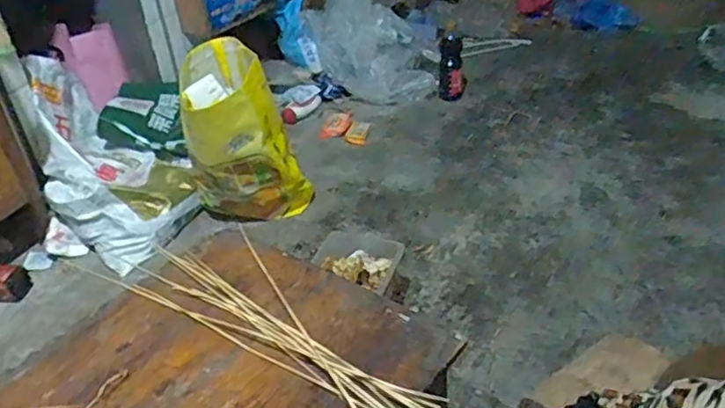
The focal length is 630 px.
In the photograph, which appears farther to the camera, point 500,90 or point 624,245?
point 500,90

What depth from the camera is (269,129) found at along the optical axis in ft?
4.671

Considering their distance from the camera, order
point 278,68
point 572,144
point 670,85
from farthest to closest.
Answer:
point 670,85
point 278,68
point 572,144

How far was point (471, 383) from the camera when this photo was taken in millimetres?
1123

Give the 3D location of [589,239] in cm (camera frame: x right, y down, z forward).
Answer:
(54.8, 8.6, 151.4)

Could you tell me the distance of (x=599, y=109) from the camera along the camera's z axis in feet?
7.677

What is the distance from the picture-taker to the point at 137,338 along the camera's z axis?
2.858ft

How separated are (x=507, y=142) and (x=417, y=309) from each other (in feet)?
3.124

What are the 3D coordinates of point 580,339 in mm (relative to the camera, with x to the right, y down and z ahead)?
(427, 267, 1227)

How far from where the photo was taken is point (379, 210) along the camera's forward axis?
1629 mm

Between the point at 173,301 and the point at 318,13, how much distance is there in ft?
5.237

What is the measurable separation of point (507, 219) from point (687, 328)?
50.3 centimetres

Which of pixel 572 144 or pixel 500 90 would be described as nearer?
pixel 572 144

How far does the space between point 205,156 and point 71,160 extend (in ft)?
1.130

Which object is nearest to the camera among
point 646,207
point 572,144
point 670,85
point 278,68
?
point 646,207

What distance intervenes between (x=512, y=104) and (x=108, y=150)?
1430 mm

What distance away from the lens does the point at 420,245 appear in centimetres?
150.4

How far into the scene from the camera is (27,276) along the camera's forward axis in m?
1.420

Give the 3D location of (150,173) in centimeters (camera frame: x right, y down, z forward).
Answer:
(-58.7, -8.4, 173.4)

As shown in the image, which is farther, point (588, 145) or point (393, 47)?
point (393, 47)

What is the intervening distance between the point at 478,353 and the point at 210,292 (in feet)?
1.741

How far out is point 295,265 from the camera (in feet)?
3.173

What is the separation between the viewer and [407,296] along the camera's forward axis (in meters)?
1.320
